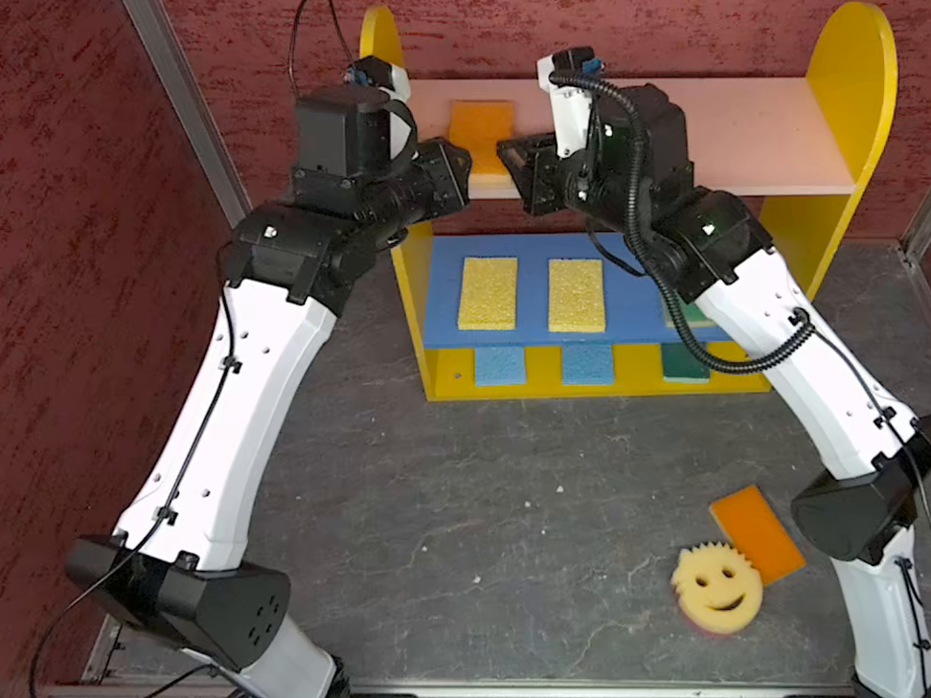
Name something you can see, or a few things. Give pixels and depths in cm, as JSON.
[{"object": "yellow smiley face sponge", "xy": [715, 587], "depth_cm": 82.4}]
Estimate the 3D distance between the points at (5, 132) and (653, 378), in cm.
83.3
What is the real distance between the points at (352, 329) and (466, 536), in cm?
39.7
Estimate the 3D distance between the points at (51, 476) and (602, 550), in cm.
64.5
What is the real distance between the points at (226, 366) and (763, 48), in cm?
84.0
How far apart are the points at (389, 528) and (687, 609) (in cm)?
38.8
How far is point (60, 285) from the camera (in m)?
0.787
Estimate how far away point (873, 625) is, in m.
0.621
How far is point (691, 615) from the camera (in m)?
0.814
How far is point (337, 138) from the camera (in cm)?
48.6
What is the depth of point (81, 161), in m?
0.830
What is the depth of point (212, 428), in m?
0.433
